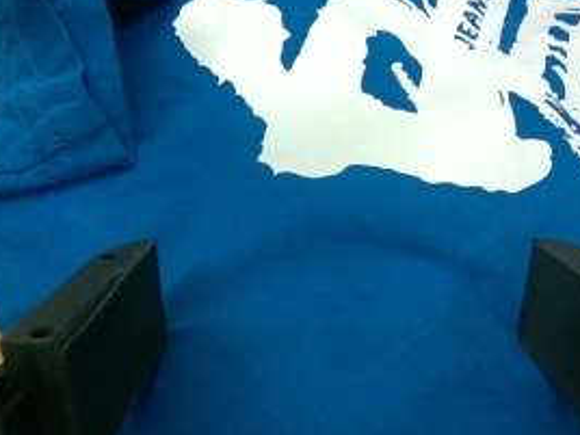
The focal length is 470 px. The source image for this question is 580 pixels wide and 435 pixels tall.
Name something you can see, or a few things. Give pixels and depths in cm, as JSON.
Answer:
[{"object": "folded sleeve", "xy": [46, 91], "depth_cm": 10.7}]

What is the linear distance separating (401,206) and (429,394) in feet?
0.129

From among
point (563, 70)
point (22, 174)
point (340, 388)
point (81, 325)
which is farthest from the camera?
point (563, 70)

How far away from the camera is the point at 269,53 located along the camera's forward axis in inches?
5.28

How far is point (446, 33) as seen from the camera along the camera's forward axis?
0.140 m

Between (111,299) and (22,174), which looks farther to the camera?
(22,174)

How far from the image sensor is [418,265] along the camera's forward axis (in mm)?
96

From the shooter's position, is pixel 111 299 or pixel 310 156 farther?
pixel 310 156

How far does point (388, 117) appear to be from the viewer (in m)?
0.121

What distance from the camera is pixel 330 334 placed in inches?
3.53

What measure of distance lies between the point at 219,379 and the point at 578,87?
11.7 centimetres

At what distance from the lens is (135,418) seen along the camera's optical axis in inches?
3.27

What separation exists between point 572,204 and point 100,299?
3.86 inches

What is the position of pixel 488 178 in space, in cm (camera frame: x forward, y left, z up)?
(10.7, -4.6, 0.9)

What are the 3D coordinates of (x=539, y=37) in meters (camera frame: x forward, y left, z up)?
(0.137, -0.074, 0.053)

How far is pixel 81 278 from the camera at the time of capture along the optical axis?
7.6cm

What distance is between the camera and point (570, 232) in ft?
0.326

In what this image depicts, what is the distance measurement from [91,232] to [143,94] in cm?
4.4
